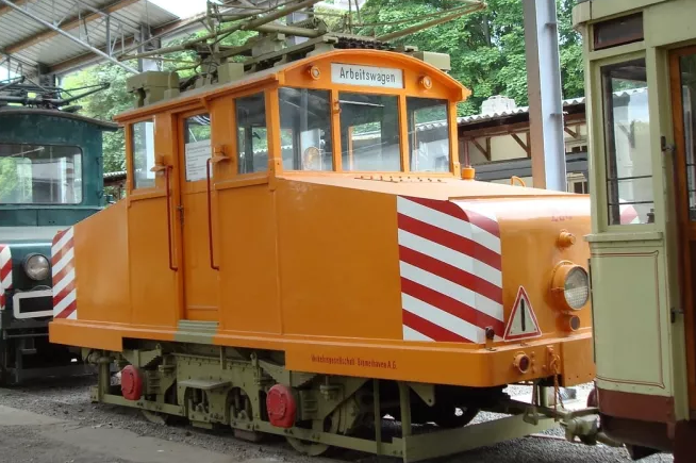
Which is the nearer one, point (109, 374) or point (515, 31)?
point (109, 374)

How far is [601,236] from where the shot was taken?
194 inches

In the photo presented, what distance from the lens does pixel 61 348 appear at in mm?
11641

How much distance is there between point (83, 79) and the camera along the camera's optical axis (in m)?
34.4

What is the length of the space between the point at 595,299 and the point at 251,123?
3020 mm

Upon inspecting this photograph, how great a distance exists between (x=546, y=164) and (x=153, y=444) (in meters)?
7.92

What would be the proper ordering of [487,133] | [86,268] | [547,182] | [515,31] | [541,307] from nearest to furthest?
1. [541,307]
2. [86,268]
3. [547,182]
4. [487,133]
5. [515,31]

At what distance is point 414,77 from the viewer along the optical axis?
731 centimetres

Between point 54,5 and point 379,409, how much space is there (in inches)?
767

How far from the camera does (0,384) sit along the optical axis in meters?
11.1

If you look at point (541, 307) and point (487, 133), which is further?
point (487, 133)

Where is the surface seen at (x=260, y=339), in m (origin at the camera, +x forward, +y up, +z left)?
(6.79, -0.78, 0.64)

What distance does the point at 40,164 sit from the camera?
38.3 ft

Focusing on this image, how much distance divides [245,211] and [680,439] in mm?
3500

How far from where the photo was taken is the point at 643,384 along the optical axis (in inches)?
188

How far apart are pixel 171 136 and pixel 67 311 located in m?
2.69

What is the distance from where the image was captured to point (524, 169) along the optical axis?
15671 millimetres

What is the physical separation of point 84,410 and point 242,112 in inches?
158

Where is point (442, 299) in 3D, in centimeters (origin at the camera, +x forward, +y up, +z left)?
(565, -41, -57)

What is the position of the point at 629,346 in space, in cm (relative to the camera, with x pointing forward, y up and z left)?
(483, -59, -145)

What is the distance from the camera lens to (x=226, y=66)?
7.25 meters

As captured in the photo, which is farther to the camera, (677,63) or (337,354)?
(337,354)

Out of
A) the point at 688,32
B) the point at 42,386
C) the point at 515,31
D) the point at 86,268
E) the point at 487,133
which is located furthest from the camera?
the point at 515,31
